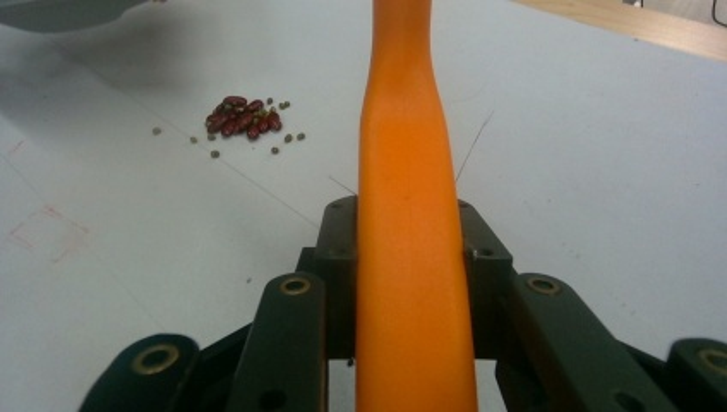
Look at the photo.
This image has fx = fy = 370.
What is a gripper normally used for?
A gripper is normally used for grasping and holding objects.
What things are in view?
In view are an orange handle, a black gripper, a pile of dark red beans, small greenish bits, a white surface and part of a grey object.
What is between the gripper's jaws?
A long orange handle is held between the gripper's black jaws.
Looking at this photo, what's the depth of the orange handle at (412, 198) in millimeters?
The camera's distance to the orange handle at (412, 198) comes out to 88 mm.
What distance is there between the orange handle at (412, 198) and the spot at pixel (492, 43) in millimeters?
Measured point to point, the orange handle at (412, 198) and the spot at pixel (492, 43) are 284 mm apart.
